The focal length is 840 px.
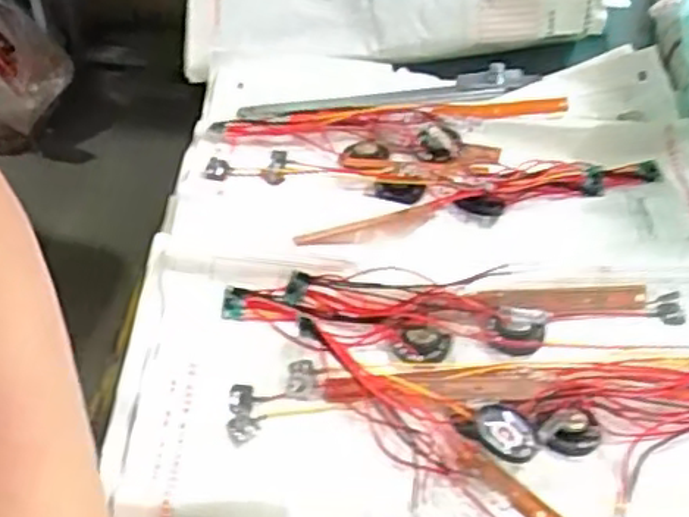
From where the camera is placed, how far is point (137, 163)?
1600 mm

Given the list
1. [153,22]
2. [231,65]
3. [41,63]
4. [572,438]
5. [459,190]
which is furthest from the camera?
[153,22]

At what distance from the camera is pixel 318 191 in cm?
45.0

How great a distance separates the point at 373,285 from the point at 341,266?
0.019 metres

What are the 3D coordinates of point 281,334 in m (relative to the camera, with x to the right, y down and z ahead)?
(-0.030, 0.036, 0.395)

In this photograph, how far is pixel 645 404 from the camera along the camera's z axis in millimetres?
369

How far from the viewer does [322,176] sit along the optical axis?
460 mm

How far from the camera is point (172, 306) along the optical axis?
1.301 ft

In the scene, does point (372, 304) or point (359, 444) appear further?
point (372, 304)

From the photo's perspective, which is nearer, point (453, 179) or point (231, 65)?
point (453, 179)

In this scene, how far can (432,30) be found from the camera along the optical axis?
567mm

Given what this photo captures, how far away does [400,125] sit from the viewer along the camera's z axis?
0.495m

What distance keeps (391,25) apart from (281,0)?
0.078 m

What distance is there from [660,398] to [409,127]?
21.0 centimetres

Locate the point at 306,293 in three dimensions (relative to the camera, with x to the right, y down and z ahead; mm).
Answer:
(-18, 16, 402)

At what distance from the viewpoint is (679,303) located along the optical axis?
1.320ft

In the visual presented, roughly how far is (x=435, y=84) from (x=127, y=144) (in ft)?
3.752

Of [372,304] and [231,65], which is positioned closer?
[372,304]

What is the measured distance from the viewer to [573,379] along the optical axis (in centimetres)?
37.6

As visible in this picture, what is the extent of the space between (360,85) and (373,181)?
5.07 inches

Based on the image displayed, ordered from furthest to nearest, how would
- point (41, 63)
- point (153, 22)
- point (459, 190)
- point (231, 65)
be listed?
1. point (153, 22)
2. point (41, 63)
3. point (231, 65)
4. point (459, 190)

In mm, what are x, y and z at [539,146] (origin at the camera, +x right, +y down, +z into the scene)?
(110, -63, 477)

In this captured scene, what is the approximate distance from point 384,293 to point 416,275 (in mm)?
18
